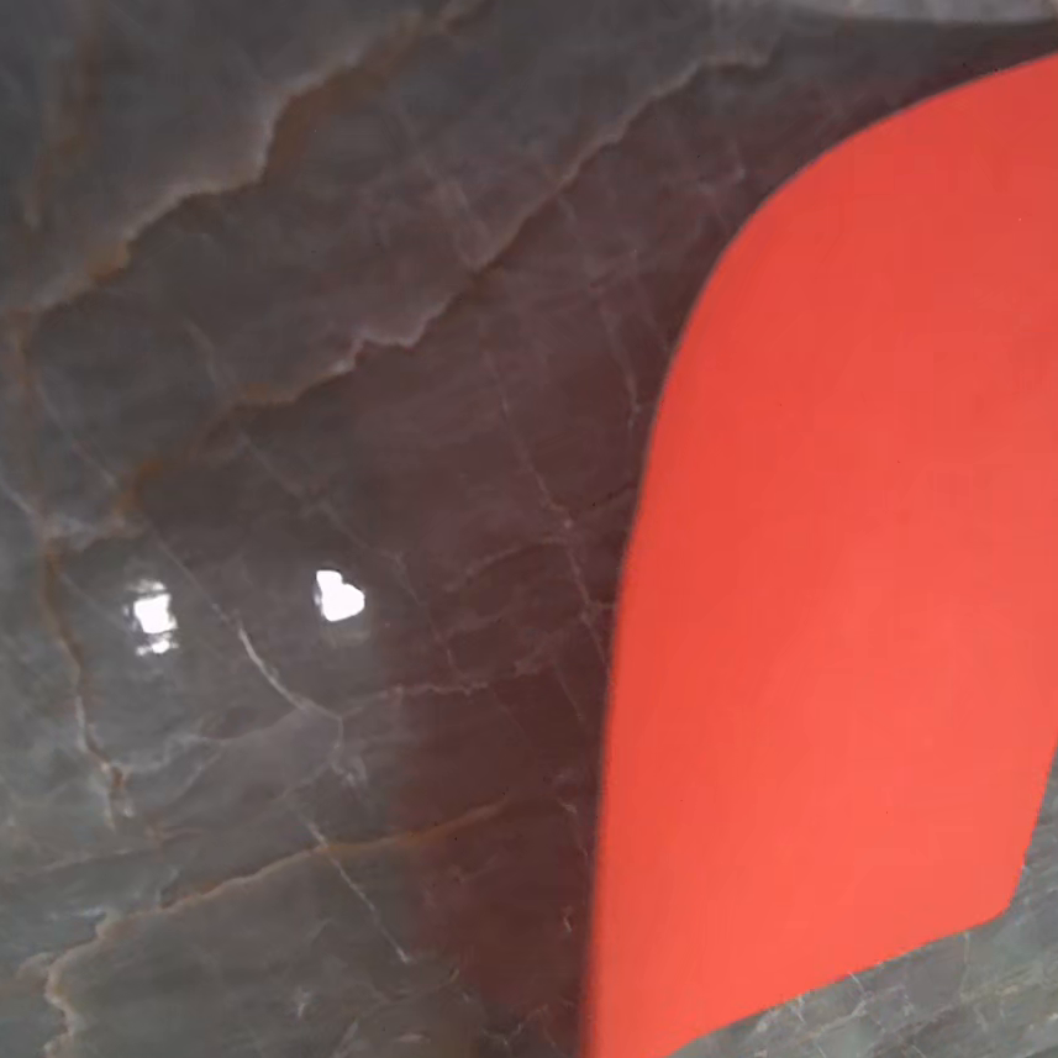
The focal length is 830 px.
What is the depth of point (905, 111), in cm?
9.8
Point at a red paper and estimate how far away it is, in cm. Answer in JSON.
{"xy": [912, 398], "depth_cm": 12.0}
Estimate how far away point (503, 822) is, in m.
0.145
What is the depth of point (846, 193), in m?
0.101
